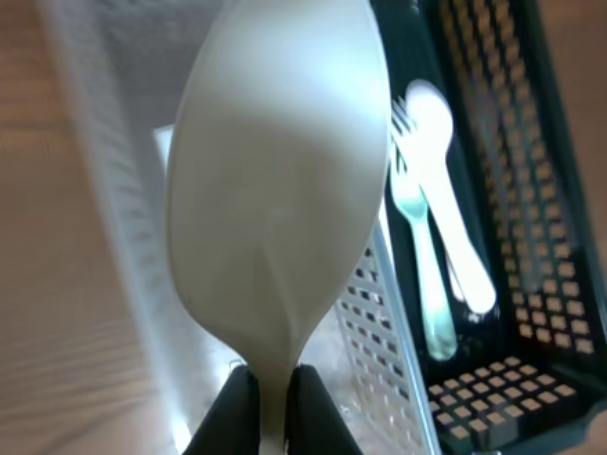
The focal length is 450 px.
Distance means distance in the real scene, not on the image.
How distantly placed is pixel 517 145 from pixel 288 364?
251 millimetres

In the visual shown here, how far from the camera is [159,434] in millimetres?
292

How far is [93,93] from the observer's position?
0.921 ft

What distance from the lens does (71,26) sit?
0.909ft

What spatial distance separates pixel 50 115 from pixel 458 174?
28.2 centimetres

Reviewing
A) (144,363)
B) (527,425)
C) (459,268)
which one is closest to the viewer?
(527,425)

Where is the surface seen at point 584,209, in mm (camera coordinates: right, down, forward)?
(158, -10, 267)

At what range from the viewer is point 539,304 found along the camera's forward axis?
308 millimetres

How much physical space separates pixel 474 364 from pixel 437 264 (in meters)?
0.078

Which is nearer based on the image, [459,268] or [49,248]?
[49,248]

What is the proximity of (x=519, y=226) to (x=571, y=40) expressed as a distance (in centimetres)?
16.7

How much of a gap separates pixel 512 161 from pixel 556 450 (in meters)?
0.175

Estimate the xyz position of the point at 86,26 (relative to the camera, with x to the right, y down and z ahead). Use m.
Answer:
(-0.141, -0.130, 0.279)

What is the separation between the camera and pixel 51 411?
0.276 meters

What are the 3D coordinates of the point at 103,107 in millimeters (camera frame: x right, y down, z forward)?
(-131, -78, 282)

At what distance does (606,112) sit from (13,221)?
44.2 cm

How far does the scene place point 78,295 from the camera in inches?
10.99

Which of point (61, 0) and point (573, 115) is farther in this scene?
point (573, 115)

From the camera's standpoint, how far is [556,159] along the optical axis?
26.6 centimetres

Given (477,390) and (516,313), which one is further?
(516,313)

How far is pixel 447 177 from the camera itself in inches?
12.90

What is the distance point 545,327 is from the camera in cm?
30.9

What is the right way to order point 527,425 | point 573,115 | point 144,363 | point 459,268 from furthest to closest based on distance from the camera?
point 573,115 > point 459,268 > point 144,363 > point 527,425
